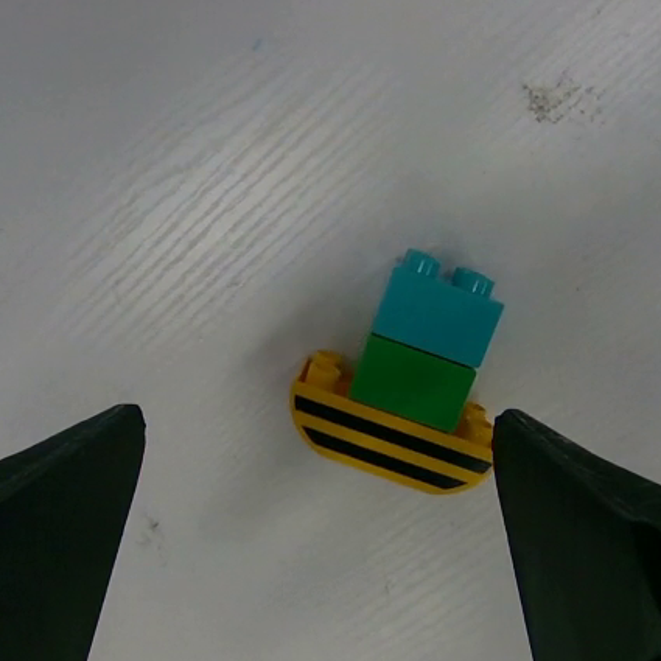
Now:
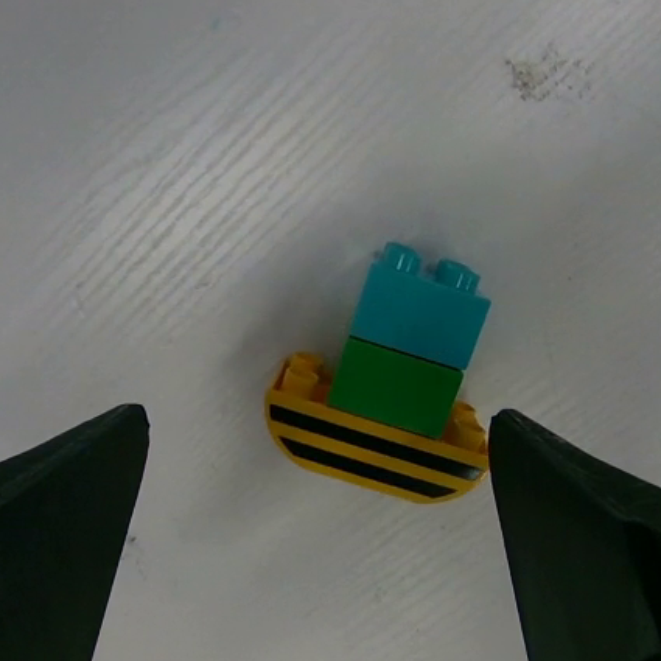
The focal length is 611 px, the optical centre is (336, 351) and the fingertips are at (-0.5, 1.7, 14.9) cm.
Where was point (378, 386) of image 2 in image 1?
[397, 381]
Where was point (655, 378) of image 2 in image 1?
[659, 385]
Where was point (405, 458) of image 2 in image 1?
[420, 450]
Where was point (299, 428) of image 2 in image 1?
[322, 418]
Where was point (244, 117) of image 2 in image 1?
[280, 130]
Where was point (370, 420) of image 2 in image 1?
[389, 413]
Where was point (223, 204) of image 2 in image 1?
[256, 210]
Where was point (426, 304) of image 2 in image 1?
[444, 306]
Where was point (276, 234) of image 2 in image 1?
[304, 238]
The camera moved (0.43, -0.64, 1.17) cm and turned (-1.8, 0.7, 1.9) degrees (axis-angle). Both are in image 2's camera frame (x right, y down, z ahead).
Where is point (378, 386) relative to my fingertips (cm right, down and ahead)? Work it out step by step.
Same point in image 1: (397, 381)
Lens distortion: small
With the camera's turn undone = (397, 381) rotated by (1.8, -0.7, -1.9) degrees = (390, 360)
Disparity in y = 360 - 386 = -26 px
Pixels from centre = 360 - 351 = 9 px
Depth = (focal length * move down - pixels from centre * move ahead) / disparity = (611 * (-0.64) - 9 * 1.17) / (-26) = (-391.04 - 10.53) / (-26) = -401.57 / (-26) = 15.4 cm
Right of the camera = (x - centre x) * depth / focal length = (378 - 336) * 15.4 / 611 = 1.1 cm
Down from the camera = (y - centre y) * depth / focal length = (386 - 351) * 15.4 / 611 = 0.9 cm
Offset = (right, down, depth) - fingertips = (1.1, 0.9, 15.4) - (-0.5, 1.7, 14.9) = (1.6, -0.8, 0.5) cm
Would closing now pinch that exact spot? maybe
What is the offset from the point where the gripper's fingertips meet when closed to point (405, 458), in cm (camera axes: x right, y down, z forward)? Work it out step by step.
Same point in image 1: (420, 450)
Lens distortion: small
With the camera's turn undone = (420, 450) rotated by (1.8, -0.7, -1.9) degrees = (415, 428)
Disparity in y = 428 - 458 = -30 px
Pixels from centre = 428 - 351 = 77 px
Depth = (focal length * move down - pixels from centre * move ahead) / disparity = (611 * (-0.64) - 77 * 1.17) / (-30) = (-391.04 - 90.09) / (-30) = -481.13 / (-30) = 16.0 cm
Right of the camera = (x - centre x) * depth / focal length = (405 - 336) * 16.0 / 611 = 1.8 cm
Down from the camera = (y - centre y) * depth / focal length = (458 - 351) * 16.0 / 611 = 2.8 cm
Offset = (right, down, depth) - fingertips = (1.8, 2.8, 16.0) - (-0.5, 1.7, 14.9) = (2.3, 1.1, 1.1) cm
Would closing now pinch that exact spot? maybe
